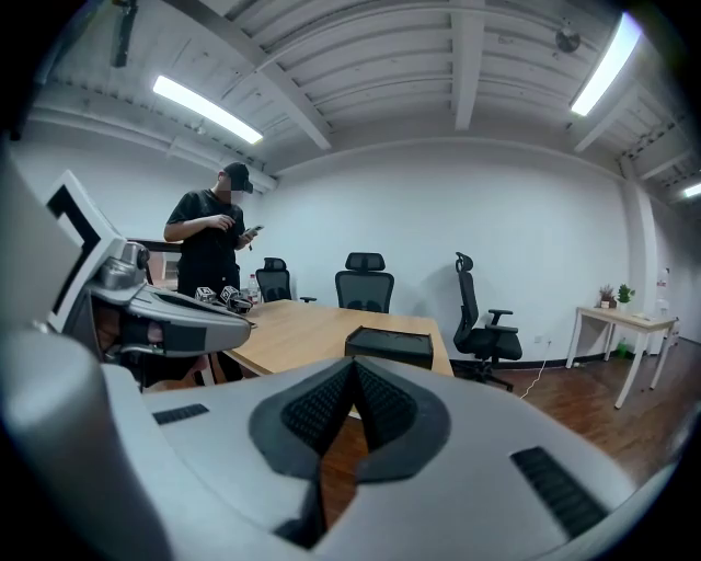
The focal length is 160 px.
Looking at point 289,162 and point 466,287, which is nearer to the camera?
point 466,287

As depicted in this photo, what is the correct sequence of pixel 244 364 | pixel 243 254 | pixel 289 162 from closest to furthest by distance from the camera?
1. pixel 244 364
2. pixel 289 162
3. pixel 243 254

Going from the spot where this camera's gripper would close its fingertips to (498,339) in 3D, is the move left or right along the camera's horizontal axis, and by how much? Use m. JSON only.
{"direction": "right", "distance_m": 1.067}

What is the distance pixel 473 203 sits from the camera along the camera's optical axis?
4.662 ft

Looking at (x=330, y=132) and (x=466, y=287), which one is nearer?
(x=466, y=287)

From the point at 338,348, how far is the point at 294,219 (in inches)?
90.36

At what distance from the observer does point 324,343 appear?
0.592 meters

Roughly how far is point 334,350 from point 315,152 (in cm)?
262.4

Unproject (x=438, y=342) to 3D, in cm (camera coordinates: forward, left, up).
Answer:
(60.4, -35.4, -26.9)

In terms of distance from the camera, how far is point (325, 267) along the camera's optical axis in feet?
7.045

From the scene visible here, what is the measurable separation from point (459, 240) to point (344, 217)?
136.5 centimetres

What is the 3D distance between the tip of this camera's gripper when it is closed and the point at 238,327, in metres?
0.091

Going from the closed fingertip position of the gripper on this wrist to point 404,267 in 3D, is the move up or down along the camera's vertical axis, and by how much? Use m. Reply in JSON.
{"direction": "up", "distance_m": 0.147}

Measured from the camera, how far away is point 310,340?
2.015 ft

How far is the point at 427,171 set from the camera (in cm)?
159.4

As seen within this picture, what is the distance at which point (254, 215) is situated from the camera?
2.732 m

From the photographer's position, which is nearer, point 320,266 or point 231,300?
point 231,300

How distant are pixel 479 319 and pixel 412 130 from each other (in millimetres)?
2267

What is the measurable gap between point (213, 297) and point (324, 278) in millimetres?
1508

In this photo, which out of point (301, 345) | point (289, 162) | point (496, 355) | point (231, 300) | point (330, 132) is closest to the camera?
point (301, 345)

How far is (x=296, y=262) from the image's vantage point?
2.347m

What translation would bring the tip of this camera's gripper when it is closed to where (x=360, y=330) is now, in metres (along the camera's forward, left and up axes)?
(0.440, -0.037, -0.131)

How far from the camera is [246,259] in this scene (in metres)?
2.750

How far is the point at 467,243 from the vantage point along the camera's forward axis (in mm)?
1478

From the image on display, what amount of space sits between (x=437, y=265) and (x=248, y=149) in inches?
136.42

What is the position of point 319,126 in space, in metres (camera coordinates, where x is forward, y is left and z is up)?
(1.649, 0.416, 1.905)

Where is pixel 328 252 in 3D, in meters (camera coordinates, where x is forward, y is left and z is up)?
(2.132, 0.314, 0.315)
